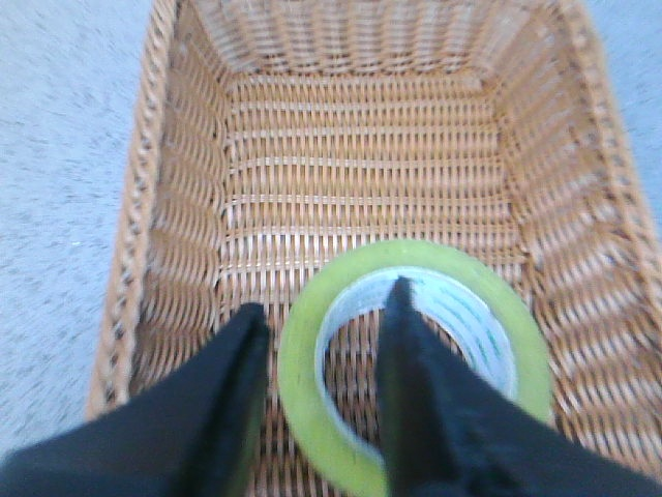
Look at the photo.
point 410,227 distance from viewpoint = 289mm
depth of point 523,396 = 201mm
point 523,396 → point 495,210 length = 124mm
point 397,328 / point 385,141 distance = 219mm
